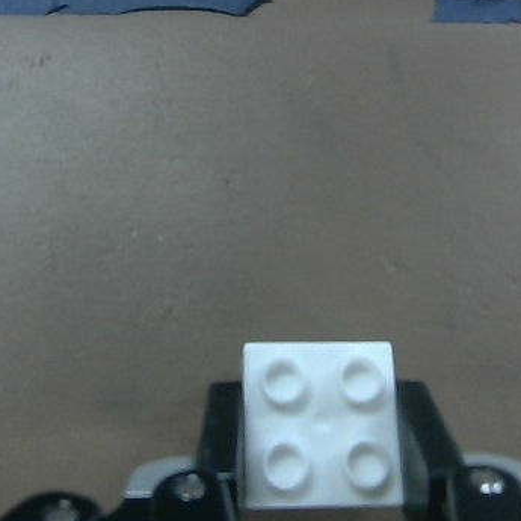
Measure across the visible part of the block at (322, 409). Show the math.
Physical size ≈ 3.0 cm
Edge pixels: (321, 343), (324, 506)
Size in pixels = √((324 − 321)² + (506 − 343)²) = 163 px
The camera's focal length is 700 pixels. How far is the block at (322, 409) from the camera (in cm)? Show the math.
Distance = focal length × physical size ÷ size in pixels = 700 × 3.0 ÷ 163 = 12.9 cm
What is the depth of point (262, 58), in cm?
20.4
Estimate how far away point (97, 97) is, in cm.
19.4
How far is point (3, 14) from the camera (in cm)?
20.1
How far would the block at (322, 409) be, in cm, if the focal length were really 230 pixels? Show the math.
Distance = focal length × physical size ÷ size in pixels = 230 × 3.0 ÷ 163 = 4.2 cm
